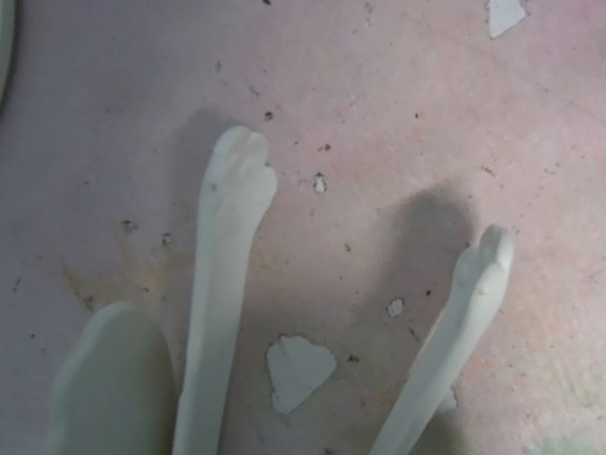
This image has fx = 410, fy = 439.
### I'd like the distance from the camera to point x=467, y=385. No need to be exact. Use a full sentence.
Point x=467, y=385 sits 0.10 m from the camera.

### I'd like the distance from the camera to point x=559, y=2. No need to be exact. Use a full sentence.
Point x=559, y=2 sits 0.09 m from the camera.

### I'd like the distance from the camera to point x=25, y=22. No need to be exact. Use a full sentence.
Point x=25, y=22 sits 0.12 m from the camera.

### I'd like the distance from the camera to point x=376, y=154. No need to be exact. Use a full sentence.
Point x=376, y=154 sits 0.10 m from the camera.

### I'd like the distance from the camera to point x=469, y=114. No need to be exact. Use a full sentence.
Point x=469, y=114 sits 0.09 m from the camera.

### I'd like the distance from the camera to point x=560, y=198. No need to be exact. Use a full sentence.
Point x=560, y=198 sits 0.09 m from the camera.

